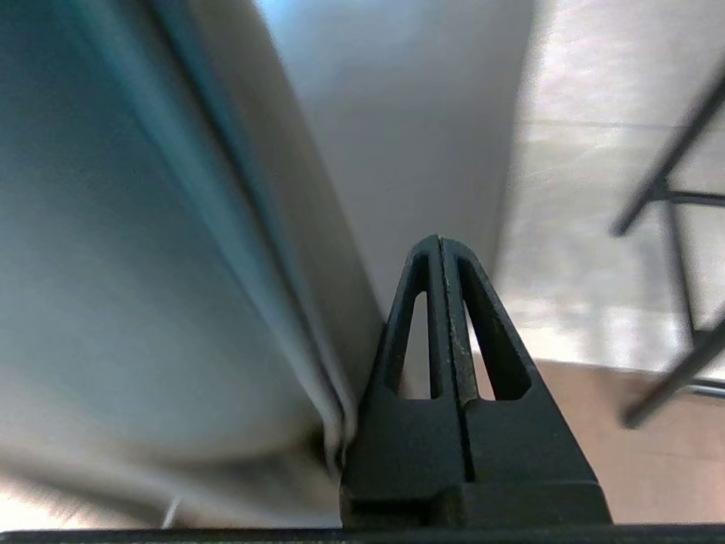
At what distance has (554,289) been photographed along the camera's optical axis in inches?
34.17

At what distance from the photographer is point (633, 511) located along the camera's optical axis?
0.65m

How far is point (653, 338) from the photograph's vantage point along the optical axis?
2.587ft

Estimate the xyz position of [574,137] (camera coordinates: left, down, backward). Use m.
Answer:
(-0.483, -0.308, -1.078)

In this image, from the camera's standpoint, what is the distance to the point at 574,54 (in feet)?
4.09

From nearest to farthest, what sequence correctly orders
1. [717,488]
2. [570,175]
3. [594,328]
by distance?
[717,488]
[594,328]
[570,175]

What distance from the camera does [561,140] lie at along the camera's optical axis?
1078 mm

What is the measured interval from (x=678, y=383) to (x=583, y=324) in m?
0.23

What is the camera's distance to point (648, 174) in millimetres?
988

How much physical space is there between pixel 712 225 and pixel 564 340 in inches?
15.95

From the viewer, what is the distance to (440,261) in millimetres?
110

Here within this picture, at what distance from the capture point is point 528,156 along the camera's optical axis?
1.07m

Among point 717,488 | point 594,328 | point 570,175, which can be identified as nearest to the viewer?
point 717,488

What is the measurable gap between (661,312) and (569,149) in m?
0.43

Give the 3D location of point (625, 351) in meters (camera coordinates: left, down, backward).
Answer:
(-0.440, 0.133, -0.782)

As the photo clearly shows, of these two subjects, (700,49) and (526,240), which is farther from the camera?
(700,49)

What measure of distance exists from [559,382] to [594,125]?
25.36 inches

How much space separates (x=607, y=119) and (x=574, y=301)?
517mm

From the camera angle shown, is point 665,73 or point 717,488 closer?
point 717,488

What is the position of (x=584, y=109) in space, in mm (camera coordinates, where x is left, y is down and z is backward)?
(-529, -388, -1126)

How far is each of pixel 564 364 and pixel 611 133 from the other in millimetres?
594

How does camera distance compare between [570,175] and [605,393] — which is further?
[570,175]

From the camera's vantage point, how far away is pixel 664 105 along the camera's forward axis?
109.5 centimetres
